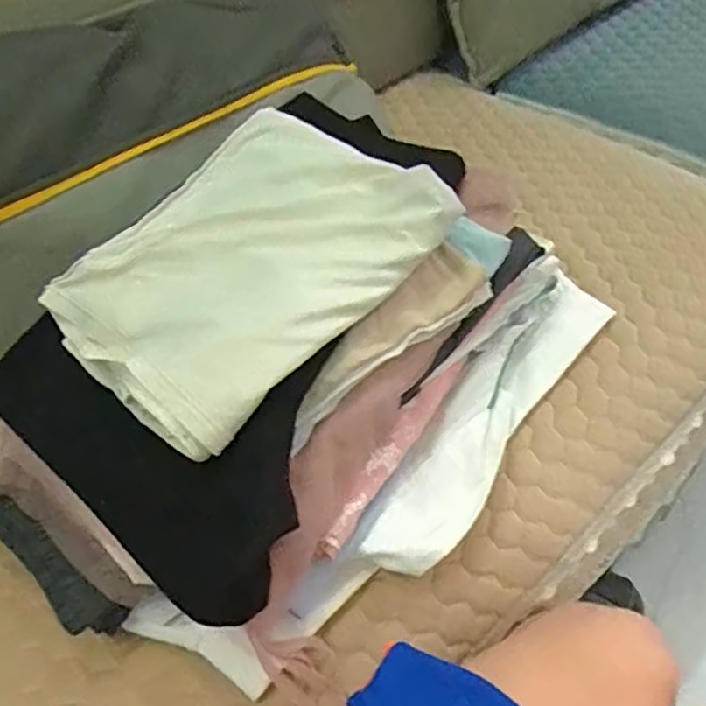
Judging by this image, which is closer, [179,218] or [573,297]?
[179,218]

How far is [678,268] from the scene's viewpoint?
705 mm

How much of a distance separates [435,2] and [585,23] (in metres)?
0.252

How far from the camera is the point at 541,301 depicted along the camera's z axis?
0.653 meters

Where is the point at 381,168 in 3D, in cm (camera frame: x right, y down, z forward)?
(2.3, -14.8, 54.2)

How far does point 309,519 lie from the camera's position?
1.541ft

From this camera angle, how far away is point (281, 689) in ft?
1.515

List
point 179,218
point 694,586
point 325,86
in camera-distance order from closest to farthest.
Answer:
1. point 179,218
2. point 325,86
3. point 694,586

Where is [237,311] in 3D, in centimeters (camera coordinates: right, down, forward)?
(-8.3, -3.0, 48.7)

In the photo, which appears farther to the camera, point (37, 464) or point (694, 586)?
point (694, 586)

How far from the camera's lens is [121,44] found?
0.730 metres

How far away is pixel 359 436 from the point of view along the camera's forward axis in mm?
491

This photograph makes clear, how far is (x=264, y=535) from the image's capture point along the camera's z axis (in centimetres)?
42.9

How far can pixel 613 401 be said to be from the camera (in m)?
0.618

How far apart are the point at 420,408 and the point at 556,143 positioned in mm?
516

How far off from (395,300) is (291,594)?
221mm

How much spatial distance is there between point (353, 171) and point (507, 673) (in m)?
0.380

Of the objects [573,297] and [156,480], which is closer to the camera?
[156,480]

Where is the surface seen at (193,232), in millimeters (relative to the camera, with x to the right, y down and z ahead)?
(-133, -101, 566)

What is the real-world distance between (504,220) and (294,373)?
0.257 m

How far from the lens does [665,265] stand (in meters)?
0.710

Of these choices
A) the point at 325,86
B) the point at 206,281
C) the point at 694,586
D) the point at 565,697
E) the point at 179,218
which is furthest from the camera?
the point at 694,586

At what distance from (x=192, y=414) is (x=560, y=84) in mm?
863
